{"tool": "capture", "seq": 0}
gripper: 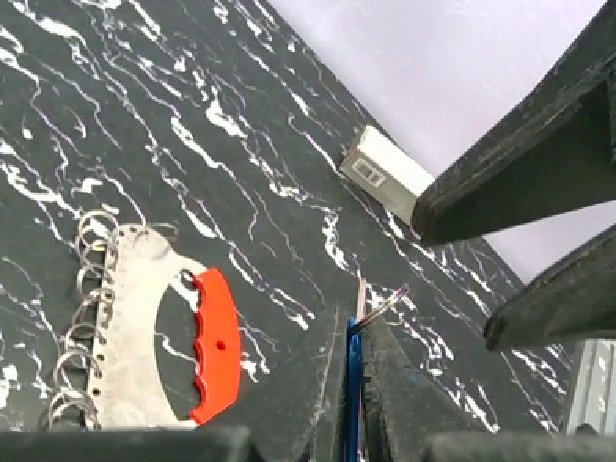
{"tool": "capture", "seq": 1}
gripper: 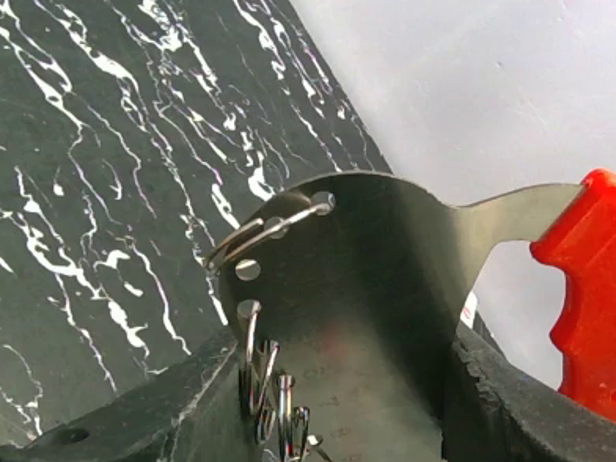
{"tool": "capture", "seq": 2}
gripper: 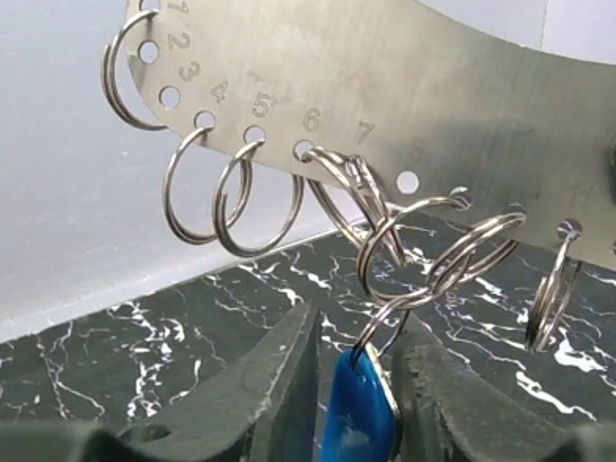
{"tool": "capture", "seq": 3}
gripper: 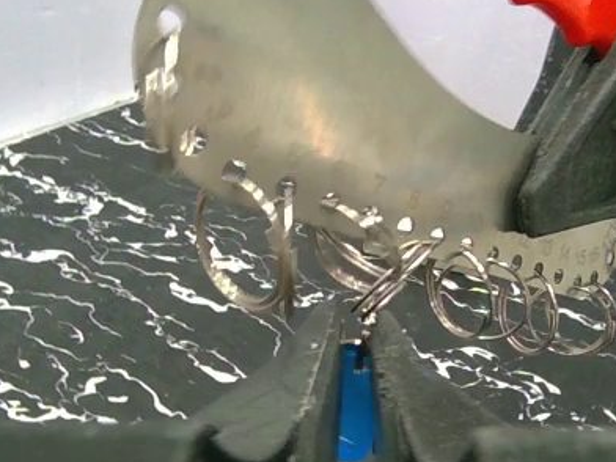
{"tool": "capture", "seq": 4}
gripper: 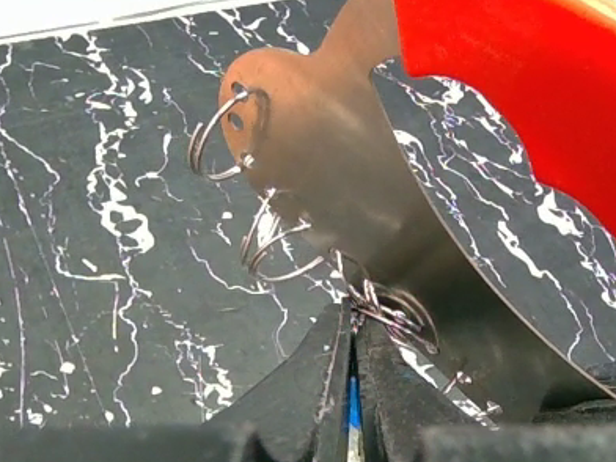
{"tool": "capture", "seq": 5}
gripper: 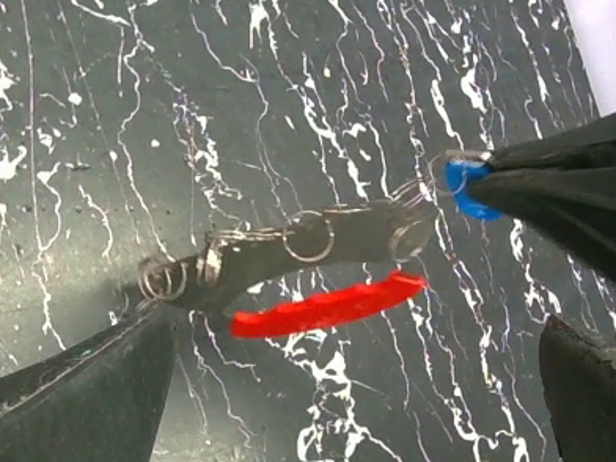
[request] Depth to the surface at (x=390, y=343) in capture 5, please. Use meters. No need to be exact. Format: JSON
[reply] {"value_m": 0.45}
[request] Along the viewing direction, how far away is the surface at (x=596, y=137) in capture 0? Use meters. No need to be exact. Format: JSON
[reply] {"value_m": 0.15}
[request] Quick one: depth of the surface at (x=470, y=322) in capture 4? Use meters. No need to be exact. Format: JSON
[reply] {"value_m": 0.12}
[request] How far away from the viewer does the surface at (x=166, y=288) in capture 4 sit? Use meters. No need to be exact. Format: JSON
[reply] {"value_m": 0.38}
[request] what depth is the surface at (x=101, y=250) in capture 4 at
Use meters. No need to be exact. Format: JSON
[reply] {"value_m": 0.39}
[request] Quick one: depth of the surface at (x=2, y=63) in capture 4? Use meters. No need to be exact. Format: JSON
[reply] {"value_m": 0.46}
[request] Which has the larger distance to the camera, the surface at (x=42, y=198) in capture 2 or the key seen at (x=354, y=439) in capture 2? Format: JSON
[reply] {"value": "surface at (x=42, y=198) in capture 2"}
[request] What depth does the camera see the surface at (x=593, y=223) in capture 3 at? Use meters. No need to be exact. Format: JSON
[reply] {"value_m": 0.17}
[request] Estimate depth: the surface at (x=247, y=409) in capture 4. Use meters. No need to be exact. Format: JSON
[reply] {"value_m": 0.09}
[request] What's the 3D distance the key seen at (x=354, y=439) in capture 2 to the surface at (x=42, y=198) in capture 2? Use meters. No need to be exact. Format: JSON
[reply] {"value_m": 0.48}
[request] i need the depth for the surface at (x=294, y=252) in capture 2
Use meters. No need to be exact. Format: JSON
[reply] {"value_m": 0.65}
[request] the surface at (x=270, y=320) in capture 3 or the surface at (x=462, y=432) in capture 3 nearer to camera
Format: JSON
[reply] {"value": "surface at (x=462, y=432) in capture 3"}
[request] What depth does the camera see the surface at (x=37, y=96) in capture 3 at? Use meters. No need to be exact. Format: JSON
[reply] {"value_m": 0.70}
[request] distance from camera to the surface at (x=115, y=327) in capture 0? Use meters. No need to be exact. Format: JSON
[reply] {"value_m": 0.35}
